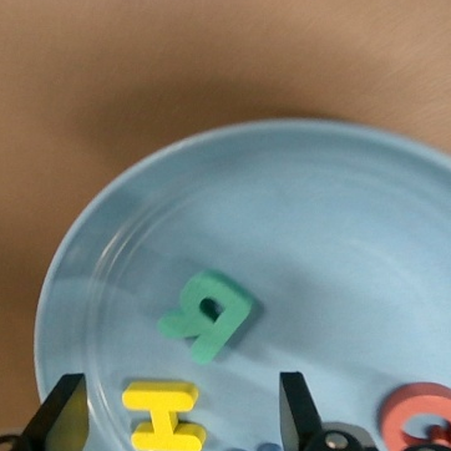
The blue plate at (395, 269) is on the left or the right of the end effector?
Answer:
Right
camera image wise should i go up or down to be aiming at the blue plate at (395, 269)
Answer:
Up
In gripper-forward terms, how far away is the blue plate at (395, 269) from the tips?
Answer:
10 millimeters
